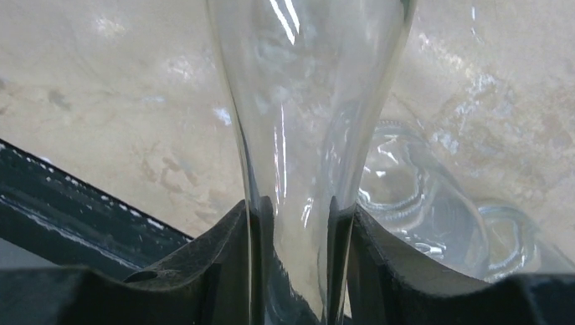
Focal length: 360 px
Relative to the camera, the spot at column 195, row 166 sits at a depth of 363 mm.
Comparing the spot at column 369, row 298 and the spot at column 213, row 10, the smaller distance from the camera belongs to the spot at column 369, row 298.
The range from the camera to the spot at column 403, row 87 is 315 mm.
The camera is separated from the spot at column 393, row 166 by 342 mm.
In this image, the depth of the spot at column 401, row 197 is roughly 351 mm.
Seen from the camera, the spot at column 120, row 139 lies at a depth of 359 mm.
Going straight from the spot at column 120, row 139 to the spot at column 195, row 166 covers 77 mm.
